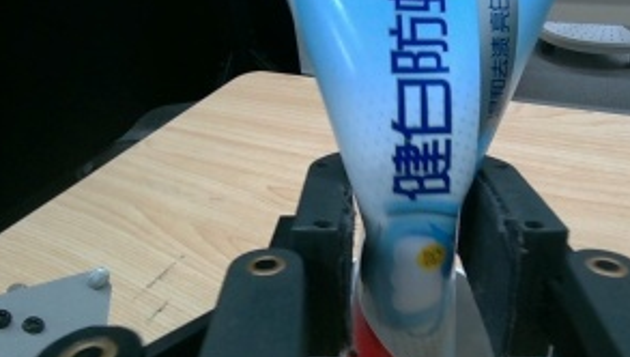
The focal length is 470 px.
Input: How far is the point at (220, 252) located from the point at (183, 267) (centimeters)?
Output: About 2.4 centimetres.
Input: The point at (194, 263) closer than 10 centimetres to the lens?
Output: Nope.
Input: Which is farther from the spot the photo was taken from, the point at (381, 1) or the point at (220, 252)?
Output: The point at (220, 252).
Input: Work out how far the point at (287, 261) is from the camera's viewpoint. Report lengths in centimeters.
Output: About 7.3 centimetres.
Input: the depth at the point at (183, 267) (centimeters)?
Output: About 30.6 centimetres.
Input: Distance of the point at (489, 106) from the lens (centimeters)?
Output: About 7.9 centimetres.
